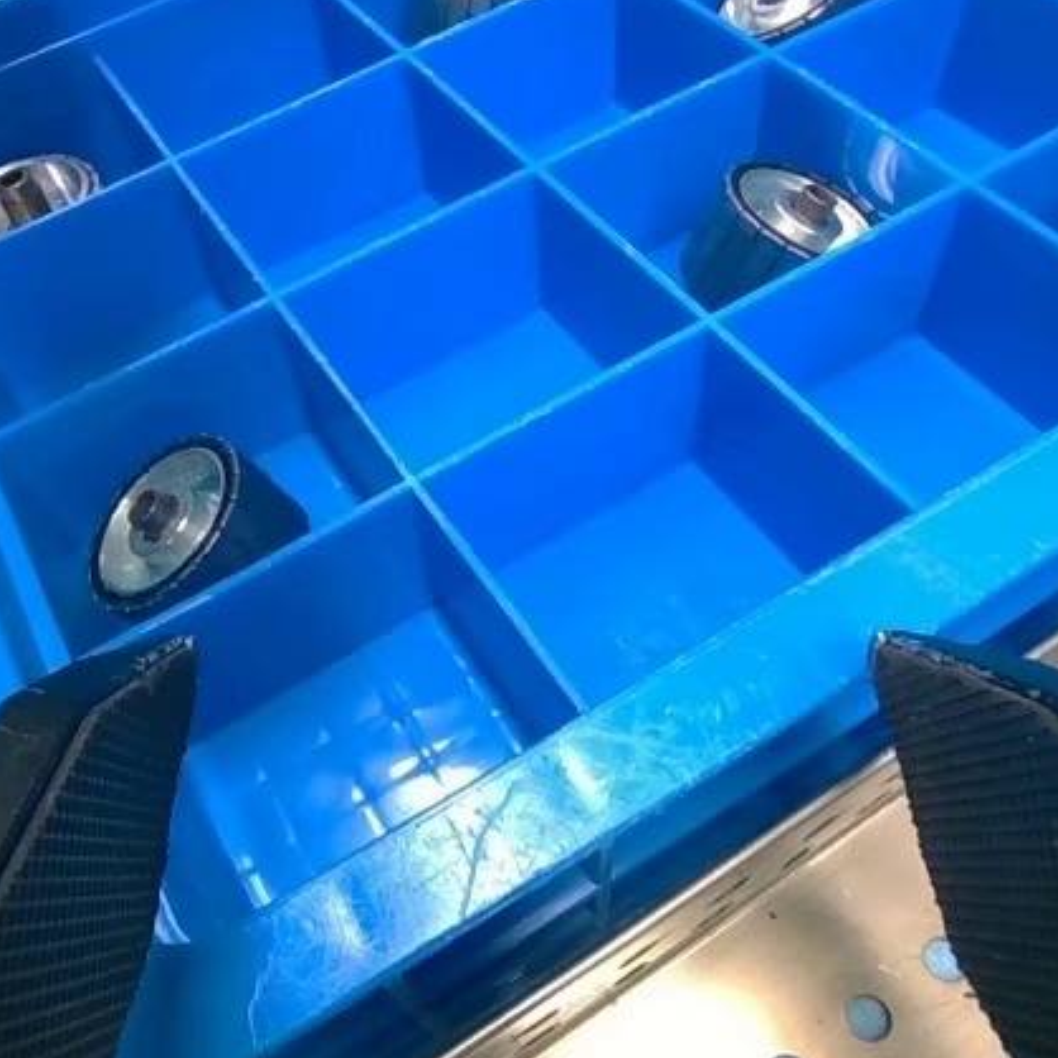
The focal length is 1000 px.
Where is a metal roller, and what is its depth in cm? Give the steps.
Pixel: (778, 218)
Opposite edges: (682, 260), (831, 185)
Span in the image = sqrt((831 - 682)**2 + (260 - 185)**2) = 167 px
Actual span ~ 3.1 cm
Distance = focal length * actual span / span in the image = 1000 * 3.1 / 167 = 18.6 cm
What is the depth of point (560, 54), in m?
0.236
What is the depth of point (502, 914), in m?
0.102
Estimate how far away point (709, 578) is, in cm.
17.9
